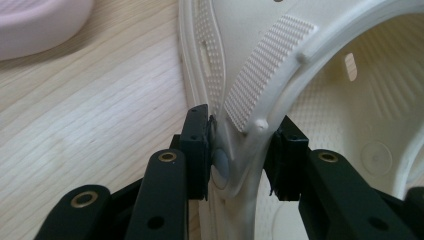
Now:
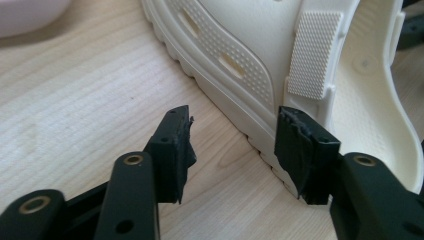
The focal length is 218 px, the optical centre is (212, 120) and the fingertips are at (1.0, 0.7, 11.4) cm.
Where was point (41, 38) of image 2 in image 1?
[66, 51]
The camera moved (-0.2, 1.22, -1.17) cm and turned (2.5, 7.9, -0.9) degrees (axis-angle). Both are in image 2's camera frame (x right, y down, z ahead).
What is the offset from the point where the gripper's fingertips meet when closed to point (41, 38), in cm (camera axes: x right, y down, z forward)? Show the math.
In image 1: (66, 51)
Lens distortion: small
Corrected for the turn = (66, 51) rotated by (-2.5, -7.9, 0.9) degrees = (21, 52)
Shift in x = 21 − 41 = -20 px
Pixels from centre = 21 − 212 = -191 px
Depth = (focal length × move right − pixels from centre × move ahead) / shift = (218 × (-0.2) − (-191) × (-1.17)) / (-20) = (-43.6 − 223.47) / (-20) = -267.07 / (-20) = 13.4 cm
Right of the camera = (x − centre x) × depth / focal length = (41 − 212) × 13.4 / 218 = -10.5 cm
Down from the camera = (y − centre y) × depth / focal length = (38 − 120) × 13.4 / 218 = -5.0 cm
Offset = (right, down, depth) − fingertips = (-10.5, -5.0, 13.4) − (1.0, 0.7, 11.4) = (-11.5, -5.7, 2.0) cm
Would closing now pinch that exact spot? no
